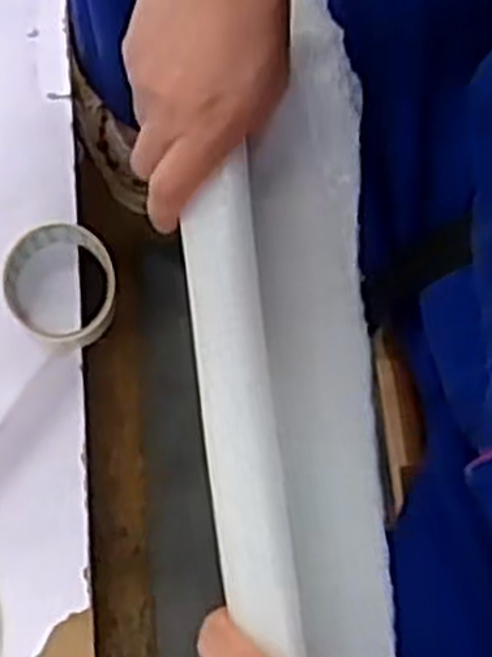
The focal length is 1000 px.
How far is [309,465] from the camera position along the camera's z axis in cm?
48.9

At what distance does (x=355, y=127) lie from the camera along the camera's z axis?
49.6cm

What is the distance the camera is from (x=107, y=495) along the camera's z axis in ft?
2.929

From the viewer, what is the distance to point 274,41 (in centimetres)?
46.4

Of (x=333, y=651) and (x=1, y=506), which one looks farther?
(x=1, y=506)

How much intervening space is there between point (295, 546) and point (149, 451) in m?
0.444

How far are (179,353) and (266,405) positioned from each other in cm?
44.5

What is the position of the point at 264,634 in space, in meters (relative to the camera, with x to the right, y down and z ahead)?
(0.008, 0.136, 0.447)

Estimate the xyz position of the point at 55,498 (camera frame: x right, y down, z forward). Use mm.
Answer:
(-138, 123, 717)

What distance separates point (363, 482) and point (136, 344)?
0.466m

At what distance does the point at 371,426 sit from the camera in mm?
491

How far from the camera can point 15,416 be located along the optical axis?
0.714 m

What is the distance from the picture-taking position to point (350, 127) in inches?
19.53

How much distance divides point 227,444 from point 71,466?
0.271m

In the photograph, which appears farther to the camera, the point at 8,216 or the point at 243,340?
the point at 8,216

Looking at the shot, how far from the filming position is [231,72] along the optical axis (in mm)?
458

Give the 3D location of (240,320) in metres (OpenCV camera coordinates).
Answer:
(-0.003, -0.004, 0.495)

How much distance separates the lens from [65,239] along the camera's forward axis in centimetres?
74.4

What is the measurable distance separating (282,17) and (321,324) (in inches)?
5.78

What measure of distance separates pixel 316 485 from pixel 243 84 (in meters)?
0.192

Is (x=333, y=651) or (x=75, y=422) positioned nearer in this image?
(x=333, y=651)
